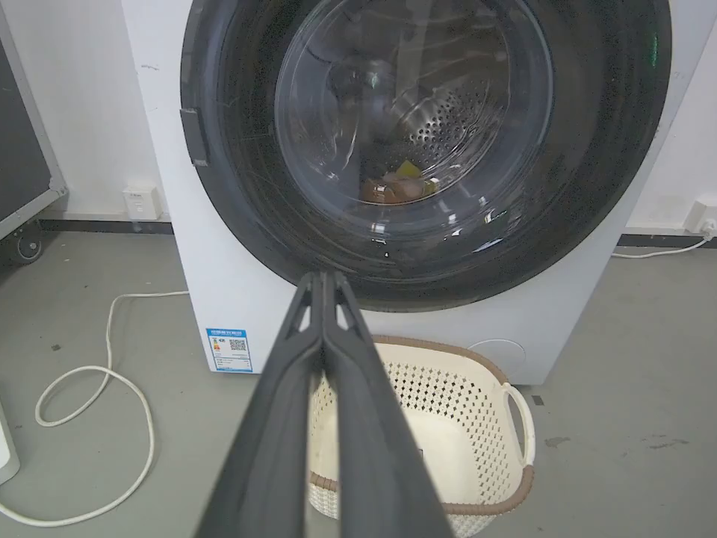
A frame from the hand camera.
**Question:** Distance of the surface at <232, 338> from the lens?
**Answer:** Maybe 24.2 in.

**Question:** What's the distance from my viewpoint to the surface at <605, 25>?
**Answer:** Its depth is about 13.3 in.

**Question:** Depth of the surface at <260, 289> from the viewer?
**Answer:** Its depth is about 21.8 in.

